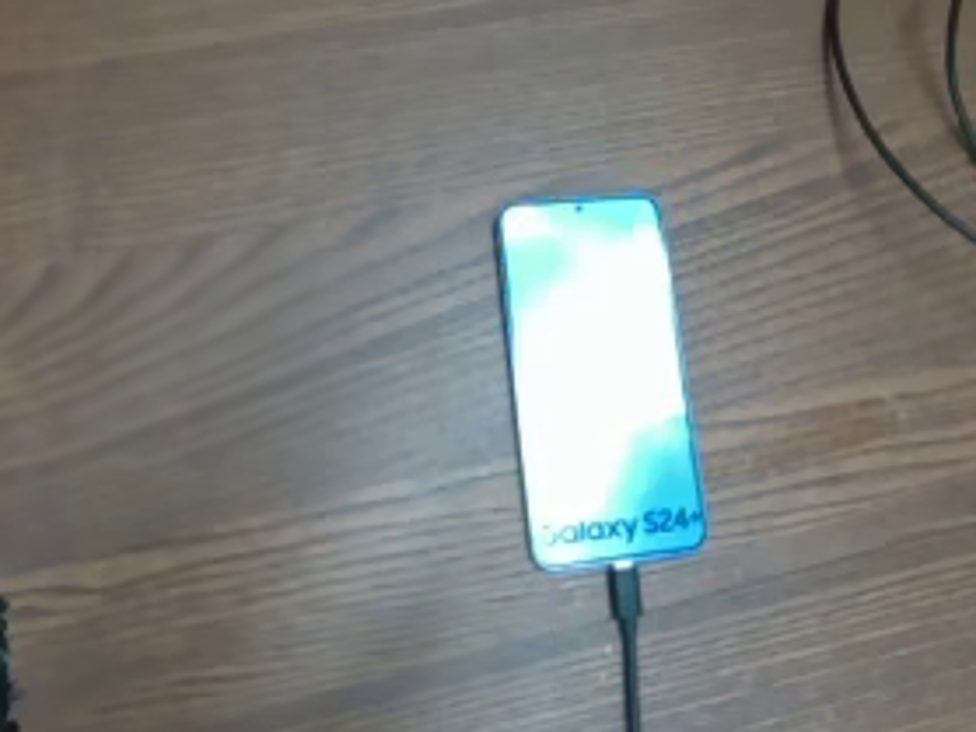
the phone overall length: 154 mm
